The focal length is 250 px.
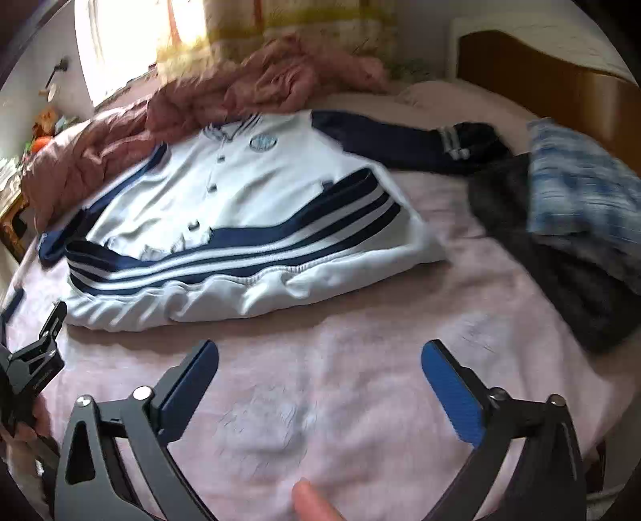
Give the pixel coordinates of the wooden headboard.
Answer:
[533,76]

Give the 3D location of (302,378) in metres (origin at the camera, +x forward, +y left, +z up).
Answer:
(0.173, 0.013, -0.081)

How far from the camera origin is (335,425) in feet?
0.480

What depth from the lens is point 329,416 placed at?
0.151 meters

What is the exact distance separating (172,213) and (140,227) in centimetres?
6.6

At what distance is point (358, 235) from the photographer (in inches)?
9.30

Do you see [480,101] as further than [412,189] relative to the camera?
Yes

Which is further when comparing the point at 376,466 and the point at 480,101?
the point at 480,101

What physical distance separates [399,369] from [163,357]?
210mm

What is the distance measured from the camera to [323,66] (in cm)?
67.1

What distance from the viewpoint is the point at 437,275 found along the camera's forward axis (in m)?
0.219

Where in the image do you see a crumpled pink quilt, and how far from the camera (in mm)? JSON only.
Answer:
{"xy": [208, 92], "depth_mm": 602}

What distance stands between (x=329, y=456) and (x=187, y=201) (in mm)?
408

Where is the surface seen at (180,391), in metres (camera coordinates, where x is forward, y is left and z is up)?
(0.069, 0.050, -0.043)

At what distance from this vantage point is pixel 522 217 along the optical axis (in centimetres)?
21.2

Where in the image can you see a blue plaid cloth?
(577,192)

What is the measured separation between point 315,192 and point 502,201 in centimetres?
25.0

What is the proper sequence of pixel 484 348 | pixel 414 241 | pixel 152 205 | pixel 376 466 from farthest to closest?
pixel 152 205
pixel 414 241
pixel 484 348
pixel 376 466

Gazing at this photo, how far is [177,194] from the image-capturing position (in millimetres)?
386

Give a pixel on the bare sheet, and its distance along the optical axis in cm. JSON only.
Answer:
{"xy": [361, 361], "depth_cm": 17.7}

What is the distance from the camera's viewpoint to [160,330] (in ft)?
0.688
